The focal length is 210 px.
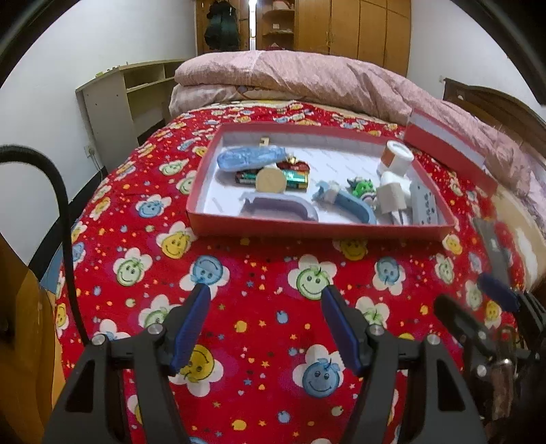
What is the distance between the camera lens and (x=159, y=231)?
0.185 meters

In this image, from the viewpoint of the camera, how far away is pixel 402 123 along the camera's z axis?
1.832ft

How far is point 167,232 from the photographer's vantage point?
0.184 meters

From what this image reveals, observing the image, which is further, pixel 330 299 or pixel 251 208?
pixel 251 208

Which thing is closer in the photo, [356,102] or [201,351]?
[201,351]

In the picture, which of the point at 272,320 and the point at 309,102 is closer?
the point at 272,320

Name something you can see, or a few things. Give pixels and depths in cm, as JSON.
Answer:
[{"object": "shallow red cardboard box", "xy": [317, 230], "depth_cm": 16.0}, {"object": "wooden disc", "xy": [270, 181], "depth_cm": 20.2}, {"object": "red smiley-flower bedspread", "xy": [259, 393], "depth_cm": 10.9}, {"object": "white charger plug", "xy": [392, 200], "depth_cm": 17.9}, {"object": "lilac plastic handle", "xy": [280, 207], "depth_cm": 19.5}]

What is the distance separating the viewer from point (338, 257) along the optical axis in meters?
0.172

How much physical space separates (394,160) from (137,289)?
1.010 ft

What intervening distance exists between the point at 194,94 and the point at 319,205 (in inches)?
27.85

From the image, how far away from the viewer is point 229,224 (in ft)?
0.521

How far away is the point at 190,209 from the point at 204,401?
147 mm

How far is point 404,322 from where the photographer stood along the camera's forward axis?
5.26 inches

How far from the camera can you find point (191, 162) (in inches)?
9.71

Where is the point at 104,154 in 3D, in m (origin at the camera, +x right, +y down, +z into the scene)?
(-1.089, -0.541, 1.044)

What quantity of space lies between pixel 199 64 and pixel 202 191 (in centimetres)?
71.3

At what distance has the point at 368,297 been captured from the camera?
14.9 cm

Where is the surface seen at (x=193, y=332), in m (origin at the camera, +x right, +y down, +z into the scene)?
(-0.033, 0.046, 0.086)
